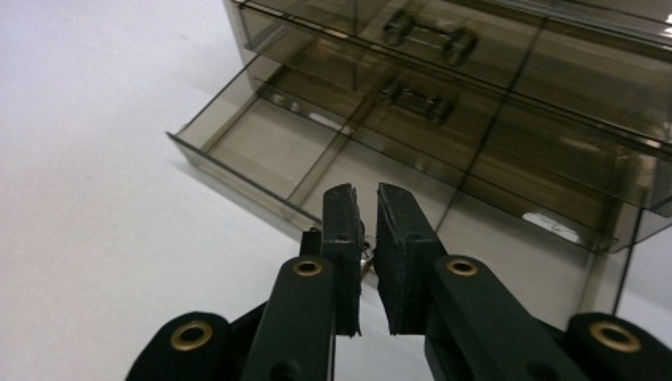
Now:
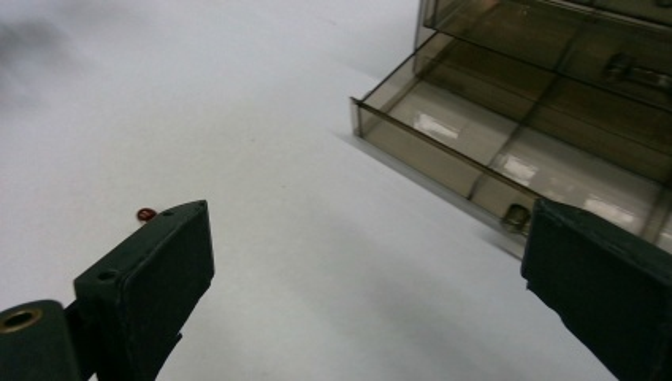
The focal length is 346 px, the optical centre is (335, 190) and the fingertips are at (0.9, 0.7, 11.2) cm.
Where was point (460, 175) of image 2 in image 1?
[271, 204]
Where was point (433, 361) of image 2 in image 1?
out of view
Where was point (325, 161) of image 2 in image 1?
[159, 194]
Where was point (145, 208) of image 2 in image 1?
out of view
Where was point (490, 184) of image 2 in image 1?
[294, 214]
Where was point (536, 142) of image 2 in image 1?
[359, 154]
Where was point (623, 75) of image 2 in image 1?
[392, 100]
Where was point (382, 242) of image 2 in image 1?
[204, 273]
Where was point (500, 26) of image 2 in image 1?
[315, 50]
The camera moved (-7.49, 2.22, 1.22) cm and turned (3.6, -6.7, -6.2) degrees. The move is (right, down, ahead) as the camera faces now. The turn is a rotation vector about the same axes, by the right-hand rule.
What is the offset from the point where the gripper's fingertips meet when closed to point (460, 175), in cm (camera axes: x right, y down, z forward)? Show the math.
In image 1: (271, 204)
Lens distortion: small
Corrected for the turn = (271, 204) rotated by (-3.6, 6.7, 6.2) degrees = (310, 221)
Disparity in x = 310 - 460 = -150 px
Pixels from centre = 310 - 335 = -25 px
Depth = (focal length * move right - pixels from centre * move ahead) / disparity = (346 * (-7.49) - (-25) * 1.22) / (-150) = (-2591.54 - (-30.5)) / (-150) = -2561.04 / (-150) = 17.1 cm
Right of the camera = (x - centre x) * depth / focal length = (460 - 335) * 17.1 / 346 = 6.2 cm
Down from the camera = (y - centre y) * depth / focal length = (175 - 190) * 17.1 / 346 = -0.7 cm
Offset = (right, down, depth) - fingertips = (6.2, -0.7, 17.1) - (0.9, 0.7, 11.2) = (5.3, -1.4, 5.9) cm
Is that point where the fingertips would close? no
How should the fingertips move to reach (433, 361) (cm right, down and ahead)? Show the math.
In image 1: out of view, so can't triangulate
Depth by eye ~ 13.9 cm
Right of the camera = (x - centre x) * depth / focal length = (433 - 335) * 13.9 / 346 = 3.9 cm
Down from the camera = (y - centre y) * depth / focal length = (361 - 190) * 13.9 / 346 = 6.9 cm
Offset = (right, down, depth) - fingertips = (3.9, 6.9, 13.9) - (0.9, 0.7, 11.2) = (3.0, 6.2, 2.7) cm
Is that point where the fingertips would close? no
